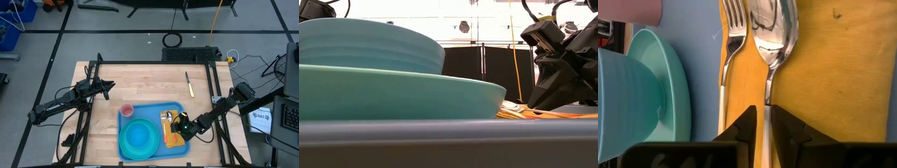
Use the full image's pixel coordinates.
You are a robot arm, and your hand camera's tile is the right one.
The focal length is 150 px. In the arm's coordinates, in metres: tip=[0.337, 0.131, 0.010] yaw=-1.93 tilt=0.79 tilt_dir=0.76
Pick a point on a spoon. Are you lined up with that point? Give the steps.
Spoon: at (769, 32)
Going straight down, the gripper lands at: (763, 110)
Gap right in the picture: about 0.004 m
Gap up in the picture: about 0.056 m
Picture right, in the arm's axes = (cos(yaw), sin(yaw)) = (cos(-1.93), sin(-1.93)) = (-0.352, -0.936)
Picture up, in the arm's axes = (-sin(yaw), cos(yaw)) = (0.936, -0.352)
Move = gap right * picture right + gap up * picture up = 0.004 * (-0.352, -0.936) + 0.056 * (0.936, -0.352) = (0.051, -0.023) m
New position = tip + move = (0.337, 0.131) + (0.051, -0.023) = (0.388, 0.108) m
Distance to move = sqrt(0.051^2 + (-0.023)^2) = 0.056 m
Lined up (within 0.02 m)? 0.056 >= 0.02, so no
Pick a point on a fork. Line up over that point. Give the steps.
Fork: at (730, 42)
Going straight down, the gripper lands at: (763, 110)
Gap right in the picture: about -0.038 m
Gap up in the picture: about 0.055 m
Picture right, in the arm's axes = (cos(yaw), sin(yaw)) = (cos(-1.93), sin(-1.93)) = (-0.352, -0.936)
Picture up, in the arm's axes = (-sin(yaw), cos(yaw)) = (0.936, -0.352)
Move = gap right * picture right + gap up * picture up = -0.038 * (-0.352, -0.936) + 0.055 * (0.936, -0.352) = (0.065, 0.016) m
New position = tip + move = (0.337, 0.131) + (0.065, 0.016) = (0.402, 0.147) m
Distance to move = sqrt(0.065^2 + 0.016^2) = 0.067 m
Lined up to begin with (within 0.02 m)? 0.067 >= 0.02, so no
